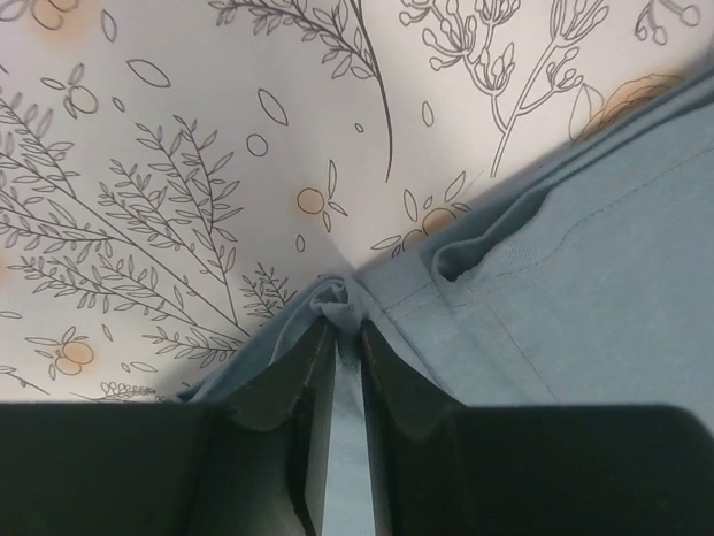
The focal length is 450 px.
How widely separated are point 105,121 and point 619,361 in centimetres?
19.8

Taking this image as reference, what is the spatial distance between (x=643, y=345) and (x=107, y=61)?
0.670 feet

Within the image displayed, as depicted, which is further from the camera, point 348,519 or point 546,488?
point 348,519

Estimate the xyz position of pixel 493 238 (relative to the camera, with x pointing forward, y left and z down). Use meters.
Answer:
(0.140, -0.042, -0.009)

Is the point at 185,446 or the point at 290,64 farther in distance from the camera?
the point at 290,64

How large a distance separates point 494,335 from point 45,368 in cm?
16.0

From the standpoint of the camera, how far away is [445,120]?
129mm

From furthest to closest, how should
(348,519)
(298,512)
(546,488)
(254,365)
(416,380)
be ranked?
(348,519)
(254,365)
(416,380)
(298,512)
(546,488)

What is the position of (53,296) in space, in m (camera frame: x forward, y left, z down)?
(0.141, 0.097, 0.009)

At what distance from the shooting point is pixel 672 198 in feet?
0.472

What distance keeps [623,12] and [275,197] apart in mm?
107

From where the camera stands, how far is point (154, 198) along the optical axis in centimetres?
12.9

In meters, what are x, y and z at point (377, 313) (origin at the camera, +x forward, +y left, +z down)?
(0.156, -0.007, 0.016)

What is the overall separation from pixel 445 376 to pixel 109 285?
0.405ft

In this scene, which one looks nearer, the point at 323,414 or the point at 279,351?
the point at 323,414

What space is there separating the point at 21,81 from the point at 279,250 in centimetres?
7.9

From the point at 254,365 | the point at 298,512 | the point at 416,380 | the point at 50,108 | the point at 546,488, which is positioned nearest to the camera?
the point at 546,488

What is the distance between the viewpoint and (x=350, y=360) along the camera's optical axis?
16.2cm

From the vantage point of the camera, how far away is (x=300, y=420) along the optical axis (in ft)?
0.238

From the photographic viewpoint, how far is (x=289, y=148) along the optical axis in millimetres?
127

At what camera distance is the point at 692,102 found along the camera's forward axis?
0.420ft

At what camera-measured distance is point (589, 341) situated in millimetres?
173

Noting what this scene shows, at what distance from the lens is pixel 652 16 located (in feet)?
0.400
